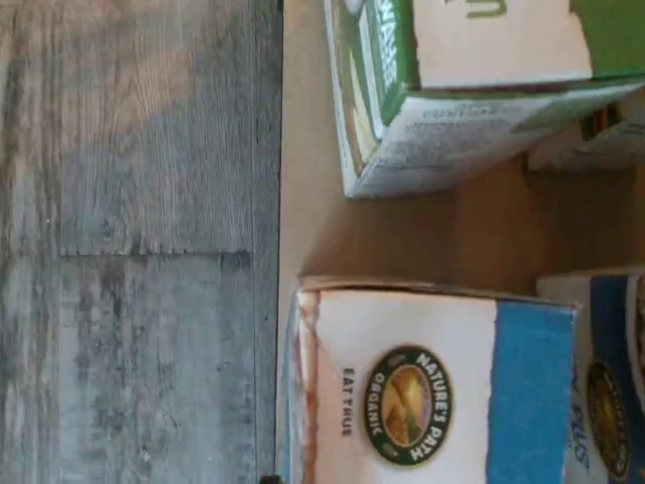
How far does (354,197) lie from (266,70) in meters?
0.146

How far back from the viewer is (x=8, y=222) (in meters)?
0.424

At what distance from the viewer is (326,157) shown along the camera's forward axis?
34.7 centimetres

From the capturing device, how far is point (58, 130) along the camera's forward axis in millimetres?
427

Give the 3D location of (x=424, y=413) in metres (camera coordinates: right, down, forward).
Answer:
(0.022, 0.038, 0.144)

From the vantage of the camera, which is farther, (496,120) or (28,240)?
(28,240)

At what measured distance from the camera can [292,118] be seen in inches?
13.72

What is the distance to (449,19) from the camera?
0.144 metres

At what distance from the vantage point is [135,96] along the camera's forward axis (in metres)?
0.429

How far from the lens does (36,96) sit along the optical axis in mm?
429

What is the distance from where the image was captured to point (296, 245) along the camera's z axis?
346 millimetres

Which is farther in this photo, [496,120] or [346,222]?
[346,222]

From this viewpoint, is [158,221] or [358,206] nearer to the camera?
[358,206]

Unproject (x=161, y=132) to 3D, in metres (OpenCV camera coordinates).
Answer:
(-0.119, -0.084, 0.428)

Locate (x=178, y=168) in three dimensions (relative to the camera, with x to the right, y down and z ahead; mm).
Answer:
(-107, -59, 426)

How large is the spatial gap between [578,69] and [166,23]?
35.7 centimetres

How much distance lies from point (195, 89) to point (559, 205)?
25.6cm

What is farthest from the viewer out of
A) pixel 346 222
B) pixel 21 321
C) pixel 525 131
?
pixel 21 321

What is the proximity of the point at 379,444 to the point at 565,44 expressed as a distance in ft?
0.343

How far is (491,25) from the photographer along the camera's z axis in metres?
0.145

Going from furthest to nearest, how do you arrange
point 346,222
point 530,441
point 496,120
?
1. point 346,222
2. point 496,120
3. point 530,441

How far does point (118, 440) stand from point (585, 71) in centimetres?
38.0

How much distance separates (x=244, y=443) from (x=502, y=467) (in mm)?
303
